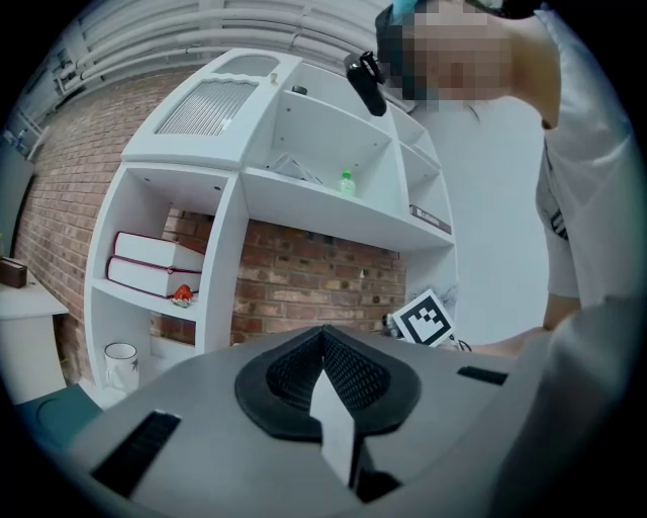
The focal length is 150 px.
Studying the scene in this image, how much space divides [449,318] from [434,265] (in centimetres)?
48.7

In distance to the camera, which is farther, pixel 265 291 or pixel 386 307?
pixel 386 307

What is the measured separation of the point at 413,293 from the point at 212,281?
59.9 centimetres

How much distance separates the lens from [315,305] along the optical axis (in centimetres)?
56.3

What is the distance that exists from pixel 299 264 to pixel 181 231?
45.7 centimetres

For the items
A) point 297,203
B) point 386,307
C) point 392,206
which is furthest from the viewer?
point 386,307

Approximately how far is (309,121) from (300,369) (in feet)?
1.98

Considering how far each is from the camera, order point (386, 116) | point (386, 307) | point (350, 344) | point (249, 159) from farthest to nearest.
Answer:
point (386, 307) > point (386, 116) > point (249, 159) > point (350, 344)

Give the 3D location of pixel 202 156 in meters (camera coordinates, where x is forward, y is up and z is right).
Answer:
(0.200, 0.169, -0.207)

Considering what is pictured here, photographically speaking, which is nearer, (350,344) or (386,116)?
(350,344)

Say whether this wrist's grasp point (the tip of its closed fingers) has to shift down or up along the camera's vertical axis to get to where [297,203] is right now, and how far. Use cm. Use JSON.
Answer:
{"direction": "up", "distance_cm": 16.9}

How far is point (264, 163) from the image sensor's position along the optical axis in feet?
1.50

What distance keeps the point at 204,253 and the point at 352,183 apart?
22.06 inches

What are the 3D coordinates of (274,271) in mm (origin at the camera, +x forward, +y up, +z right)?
(530, -67, -166)

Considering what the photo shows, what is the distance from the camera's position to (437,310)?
0.16 meters

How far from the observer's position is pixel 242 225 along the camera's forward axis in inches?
14.49

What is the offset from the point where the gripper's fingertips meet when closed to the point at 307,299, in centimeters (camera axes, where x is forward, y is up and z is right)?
(44.6, -12.4, -5.7)

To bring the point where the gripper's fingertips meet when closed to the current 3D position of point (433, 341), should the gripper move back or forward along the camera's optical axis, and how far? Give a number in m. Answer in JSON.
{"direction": "forward", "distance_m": 0.033}

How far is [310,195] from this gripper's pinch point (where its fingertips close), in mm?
264

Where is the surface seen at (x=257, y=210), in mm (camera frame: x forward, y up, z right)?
(404, 118, -179)

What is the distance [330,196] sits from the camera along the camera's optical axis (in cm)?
30.5

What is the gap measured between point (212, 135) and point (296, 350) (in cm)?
37.1

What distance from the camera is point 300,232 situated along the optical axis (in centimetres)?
58.4

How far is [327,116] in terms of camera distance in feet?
1.27

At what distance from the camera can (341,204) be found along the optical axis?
331 mm

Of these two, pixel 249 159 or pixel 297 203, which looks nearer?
pixel 249 159

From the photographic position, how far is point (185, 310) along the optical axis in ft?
0.59
